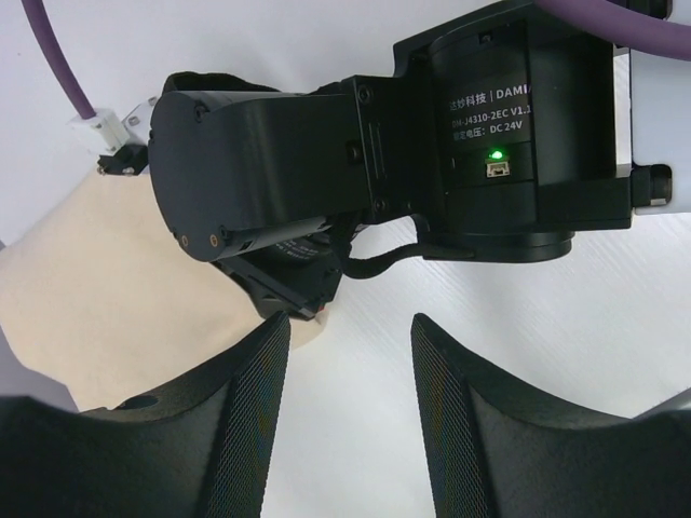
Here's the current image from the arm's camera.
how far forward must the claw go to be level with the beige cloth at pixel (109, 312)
Around 12.8 cm

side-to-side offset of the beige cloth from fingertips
21.9 cm left

